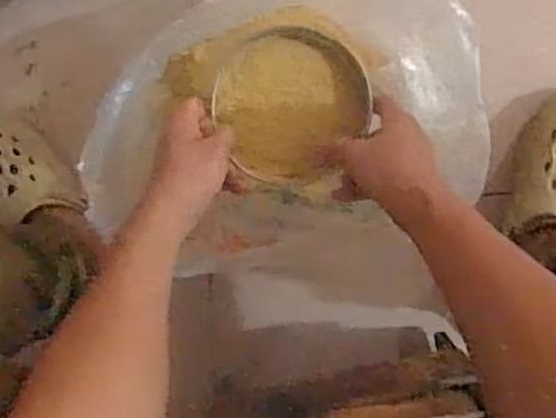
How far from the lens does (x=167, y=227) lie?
490mm

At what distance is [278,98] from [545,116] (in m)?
0.304

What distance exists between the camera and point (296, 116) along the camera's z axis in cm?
60.5

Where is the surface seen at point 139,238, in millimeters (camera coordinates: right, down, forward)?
(-104, 21, 474)

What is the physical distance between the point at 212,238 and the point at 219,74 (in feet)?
0.511

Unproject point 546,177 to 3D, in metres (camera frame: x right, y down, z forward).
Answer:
(0.263, -0.036, 0.688)

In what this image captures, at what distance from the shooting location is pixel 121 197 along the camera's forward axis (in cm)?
54.0

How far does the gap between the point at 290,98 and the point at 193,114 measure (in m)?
0.098

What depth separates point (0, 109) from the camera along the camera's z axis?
75.7 cm

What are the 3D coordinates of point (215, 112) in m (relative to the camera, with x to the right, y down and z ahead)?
(-0.059, -0.089, 0.579)

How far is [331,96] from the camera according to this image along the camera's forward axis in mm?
607

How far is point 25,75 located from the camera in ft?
2.503

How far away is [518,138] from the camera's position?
0.736 m

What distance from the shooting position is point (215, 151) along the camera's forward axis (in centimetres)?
54.6

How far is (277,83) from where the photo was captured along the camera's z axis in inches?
23.48

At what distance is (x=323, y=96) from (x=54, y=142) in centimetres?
32.9

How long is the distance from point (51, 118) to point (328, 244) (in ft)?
1.170
